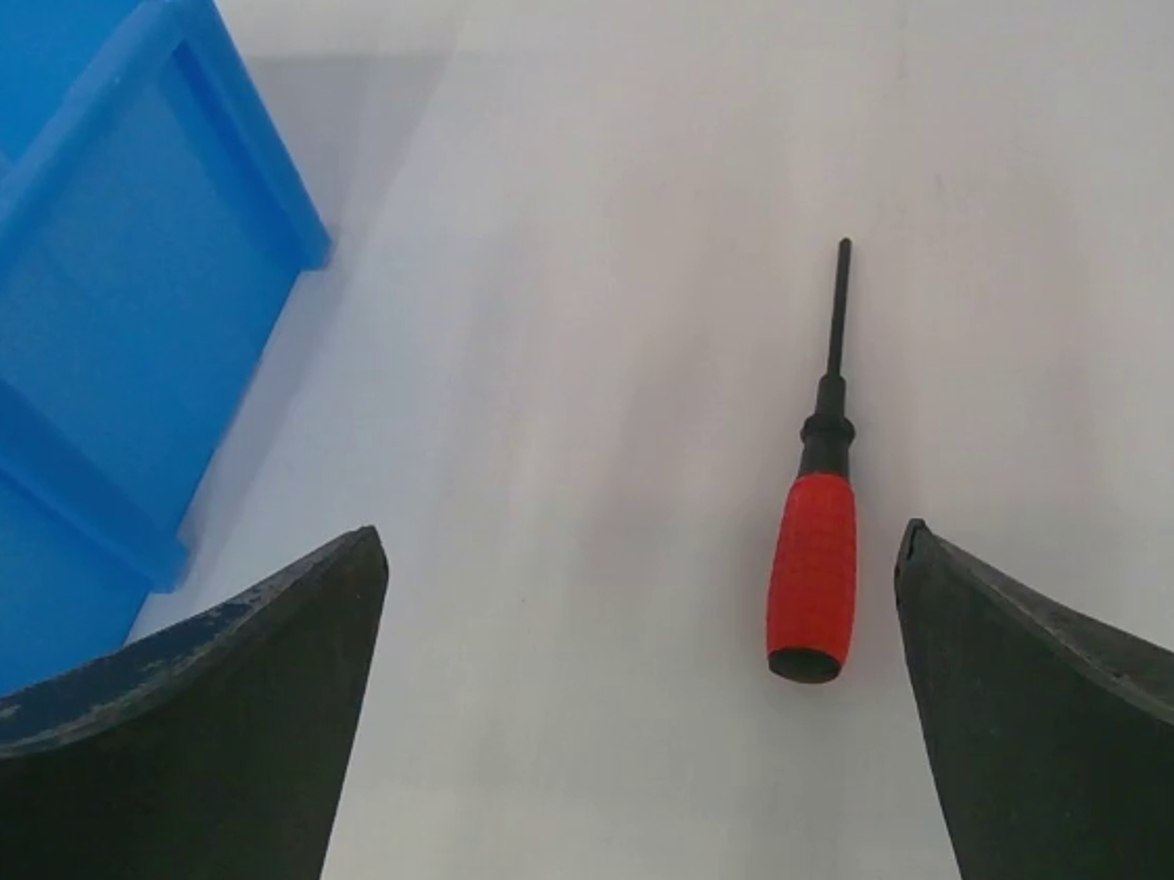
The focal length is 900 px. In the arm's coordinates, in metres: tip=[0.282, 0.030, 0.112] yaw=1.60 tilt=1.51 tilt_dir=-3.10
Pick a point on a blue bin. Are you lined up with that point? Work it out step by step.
Blue bin: pixel (38, 233)
Where the gripper would land if it went straight down: (689, 746)
Gap right in the image ≈ -0.148 m
Gap up in the image ≈ 0.097 m
Image right, in the arm's axes = (cos(yaw), sin(yaw)) = (cos(1.60), sin(1.60)) = (-0.029, 1.000)
Image up, in the arm's axes = (-sin(yaw), cos(yaw)) = (-1.000, -0.029)
Move = gap right × image right + gap up × image up = -0.148 × (-0.029, 1.000) + 0.097 × (-1.000, -0.029) = (-0.093, -0.151) m
Target = tip + move = (0.282, 0.030) + (-0.093, -0.151) = (0.189, -0.121) m
Length of the move = √((-0.093)² + (-0.151)²) = 0.177 m
Lined up (within 0.02 m)? 0.177 ≥ 0.02, so no
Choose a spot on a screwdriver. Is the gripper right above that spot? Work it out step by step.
Screwdriver: pixel (813, 546)
Where the gripper would land if it went straight down: (689, 746)
Gap right in the image ≈ 0.036 m
Gap up in the image ≈ 0.045 m
Image right, in the arm's axes = (cos(yaw), sin(yaw)) = (cos(1.60), sin(1.60)) = (-0.029, 1.000)
Image up, in the arm's axes = (-sin(yaw), cos(yaw)) = (-1.000, -0.029)
Move = gap right × image right + gap up × image up = 0.036 × (-0.029, 1.000) + 0.045 × (-1.000, -0.029) = (-0.046, 0.035) m
Target = tip + move = (0.282, 0.030) + (-0.046, 0.035) = (0.236, 0.065) m
Length of the move = √((-0.046)² + 0.035²) = 0.058 m
Lined up (within 0.02 m)? 0.058 ≥ 0.02, so no
